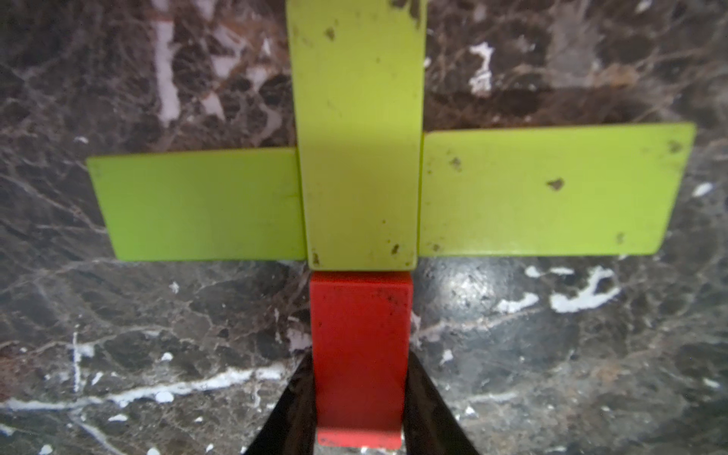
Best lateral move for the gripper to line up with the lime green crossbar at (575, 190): right.
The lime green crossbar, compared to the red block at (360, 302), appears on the right side in the image.
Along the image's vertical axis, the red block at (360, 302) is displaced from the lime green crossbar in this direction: down.
